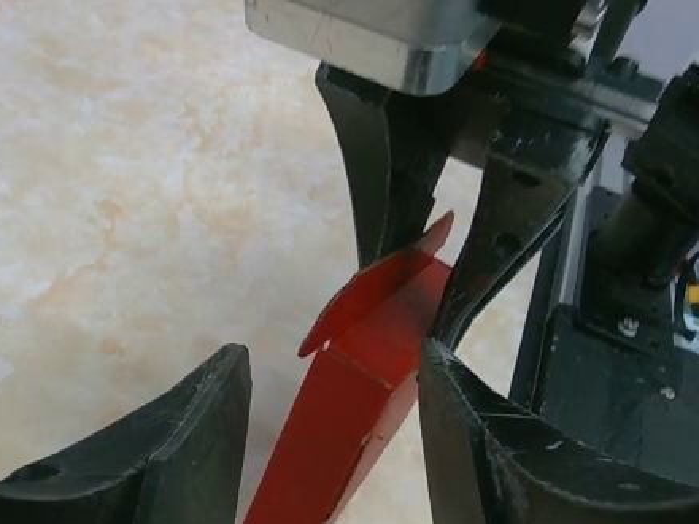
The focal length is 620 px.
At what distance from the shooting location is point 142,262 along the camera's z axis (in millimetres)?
370

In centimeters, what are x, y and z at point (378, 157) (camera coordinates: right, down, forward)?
(0.8, -3.0, 17.9)

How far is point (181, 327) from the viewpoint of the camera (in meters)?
0.343

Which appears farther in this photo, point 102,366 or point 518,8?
point 102,366

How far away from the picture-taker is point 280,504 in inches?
7.93

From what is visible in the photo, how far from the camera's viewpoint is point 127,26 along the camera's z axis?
1.899ft

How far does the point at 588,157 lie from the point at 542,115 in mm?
14

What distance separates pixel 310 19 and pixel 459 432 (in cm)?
7.0

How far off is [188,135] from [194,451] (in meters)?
0.422

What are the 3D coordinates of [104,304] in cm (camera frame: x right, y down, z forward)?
(-13.7, 2.3, 34.0)

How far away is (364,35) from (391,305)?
13.3cm

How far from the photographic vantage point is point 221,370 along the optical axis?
0.390ft

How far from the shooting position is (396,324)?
211 millimetres

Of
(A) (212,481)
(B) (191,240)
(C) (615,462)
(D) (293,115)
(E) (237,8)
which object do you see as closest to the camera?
(C) (615,462)

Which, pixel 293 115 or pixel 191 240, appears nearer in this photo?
pixel 191 240

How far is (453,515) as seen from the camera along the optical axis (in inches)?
3.95

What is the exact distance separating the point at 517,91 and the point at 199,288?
26.3 cm

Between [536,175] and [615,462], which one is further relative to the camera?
[536,175]

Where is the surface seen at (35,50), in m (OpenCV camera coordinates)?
(-0.262, -0.177, 0.509)

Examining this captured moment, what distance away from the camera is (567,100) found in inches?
5.67

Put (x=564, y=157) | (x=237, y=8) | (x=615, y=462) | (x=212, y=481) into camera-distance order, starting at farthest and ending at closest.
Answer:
(x=237, y=8) > (x=564, y=157) > (x=212, y=481) > (x=615, y=462)

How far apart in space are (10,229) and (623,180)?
523 millimetres

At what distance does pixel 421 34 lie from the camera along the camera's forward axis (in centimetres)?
9.6
